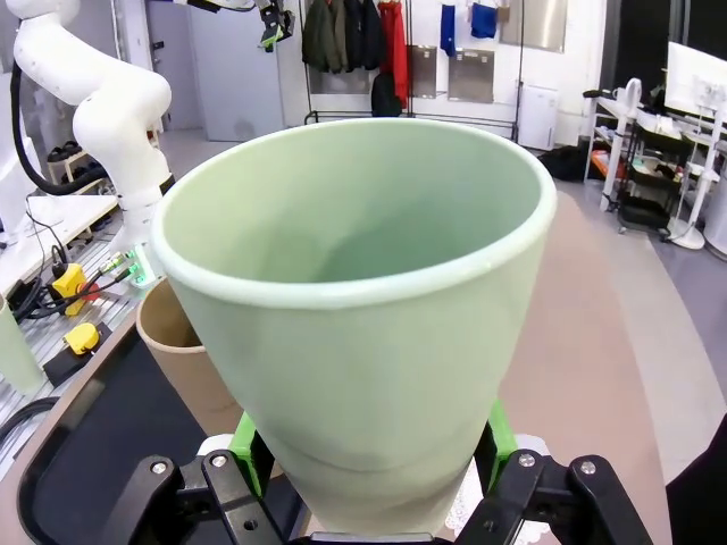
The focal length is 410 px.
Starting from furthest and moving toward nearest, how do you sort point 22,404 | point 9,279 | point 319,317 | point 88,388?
point 9,279 > point 22,404 > point 88,388 > point 319,317

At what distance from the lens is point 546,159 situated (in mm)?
2970

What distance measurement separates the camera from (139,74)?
1.886 feet

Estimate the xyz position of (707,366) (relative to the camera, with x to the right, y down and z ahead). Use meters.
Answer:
(1.501, 0.352, 1.329)

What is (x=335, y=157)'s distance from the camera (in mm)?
113

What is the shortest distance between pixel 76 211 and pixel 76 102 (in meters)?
0.498

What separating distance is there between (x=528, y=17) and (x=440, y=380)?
3.959 m

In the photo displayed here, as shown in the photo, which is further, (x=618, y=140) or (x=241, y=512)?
(x=618, y=140)

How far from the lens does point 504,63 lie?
320.1 centimetres

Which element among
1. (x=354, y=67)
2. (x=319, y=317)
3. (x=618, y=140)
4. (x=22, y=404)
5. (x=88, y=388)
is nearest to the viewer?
(x=319, y=317)

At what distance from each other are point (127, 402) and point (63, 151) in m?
2.784

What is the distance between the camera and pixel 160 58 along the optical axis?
395.6cm

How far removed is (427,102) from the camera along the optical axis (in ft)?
11.874

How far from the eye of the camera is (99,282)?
2.269 ft

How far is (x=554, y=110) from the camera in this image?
316.7 centimetres

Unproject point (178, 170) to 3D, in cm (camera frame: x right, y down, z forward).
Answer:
(-162.0, -100.2, 324.2)

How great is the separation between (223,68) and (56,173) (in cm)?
189.5

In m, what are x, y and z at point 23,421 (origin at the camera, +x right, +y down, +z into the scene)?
(-0.551, 0.219, 0.471)

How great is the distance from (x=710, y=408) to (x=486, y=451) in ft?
5.756

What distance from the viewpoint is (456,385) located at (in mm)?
70

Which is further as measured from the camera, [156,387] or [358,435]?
[156,387]

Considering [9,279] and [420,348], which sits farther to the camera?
[9,279]

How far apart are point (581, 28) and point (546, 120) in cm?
98.4
